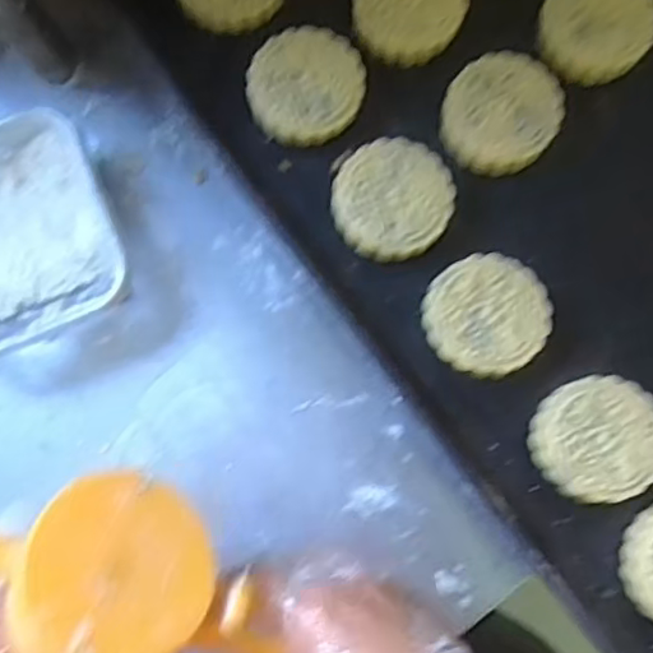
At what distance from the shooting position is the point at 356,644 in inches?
14.53

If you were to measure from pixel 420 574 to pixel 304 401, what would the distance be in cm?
14.9

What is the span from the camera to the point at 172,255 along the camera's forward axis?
22.67 inches

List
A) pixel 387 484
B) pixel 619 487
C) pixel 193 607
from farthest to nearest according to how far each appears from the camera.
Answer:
pixel 387 484 > pixel 619 487 > pixel 193 607

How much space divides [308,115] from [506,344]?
0.184m

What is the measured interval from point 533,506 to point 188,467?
0.246 metres

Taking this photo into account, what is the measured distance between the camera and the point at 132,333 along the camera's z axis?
57.0 centimetres

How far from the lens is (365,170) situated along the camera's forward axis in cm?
45.7

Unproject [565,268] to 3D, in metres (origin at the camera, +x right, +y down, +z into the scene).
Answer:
(0.153, -0.037, 0.478)

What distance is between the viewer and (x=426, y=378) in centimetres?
46.1

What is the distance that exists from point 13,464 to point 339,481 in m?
0.243

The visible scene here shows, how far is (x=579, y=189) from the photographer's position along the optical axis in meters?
0.484

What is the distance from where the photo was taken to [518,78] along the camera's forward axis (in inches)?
18.28

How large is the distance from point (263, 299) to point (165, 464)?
142mm

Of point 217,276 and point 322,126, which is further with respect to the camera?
point 217,276

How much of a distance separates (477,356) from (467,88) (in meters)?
0.167

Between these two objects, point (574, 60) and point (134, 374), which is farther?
point (134, 374)

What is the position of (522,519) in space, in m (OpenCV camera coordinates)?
(0.115, 0.114, 0.446)

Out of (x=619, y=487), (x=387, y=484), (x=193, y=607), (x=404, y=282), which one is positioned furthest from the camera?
(x=387, y=484)

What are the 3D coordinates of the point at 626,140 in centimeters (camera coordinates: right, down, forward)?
(19.7, -12.2, 49.0)

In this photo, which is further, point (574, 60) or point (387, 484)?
point (387, 484)

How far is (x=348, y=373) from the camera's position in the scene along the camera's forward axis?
0.567 m

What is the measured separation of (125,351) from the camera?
0.568 m
